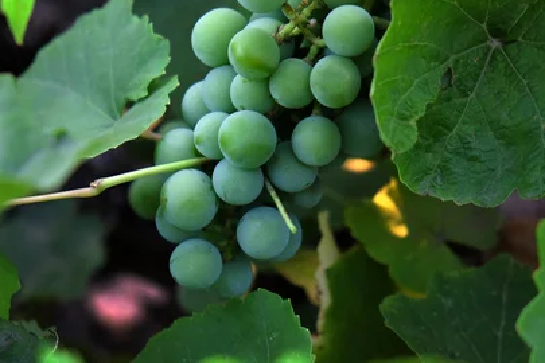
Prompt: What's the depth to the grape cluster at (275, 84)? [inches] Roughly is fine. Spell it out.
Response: Twelve inches.

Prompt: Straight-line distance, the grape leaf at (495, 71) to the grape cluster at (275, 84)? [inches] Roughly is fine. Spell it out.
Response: Two inches.

